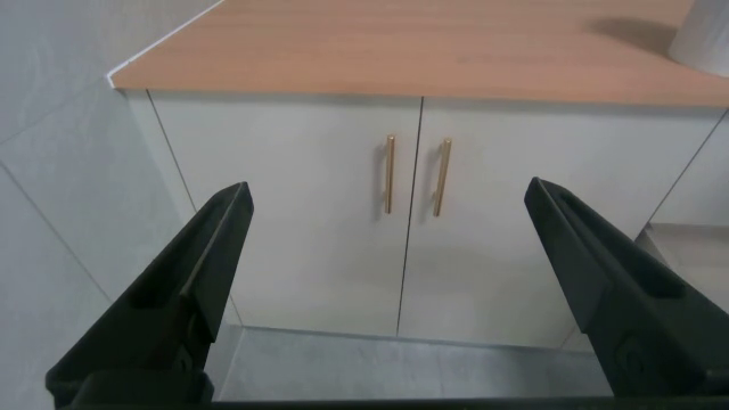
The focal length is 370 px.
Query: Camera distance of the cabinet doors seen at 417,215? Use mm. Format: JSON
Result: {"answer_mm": 650}
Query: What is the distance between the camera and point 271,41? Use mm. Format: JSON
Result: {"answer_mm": 644}
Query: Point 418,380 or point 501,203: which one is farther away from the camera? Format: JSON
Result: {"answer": "point 418,380"}
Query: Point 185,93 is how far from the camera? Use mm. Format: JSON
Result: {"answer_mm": 536}
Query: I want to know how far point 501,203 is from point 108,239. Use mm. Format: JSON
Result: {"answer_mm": 608}
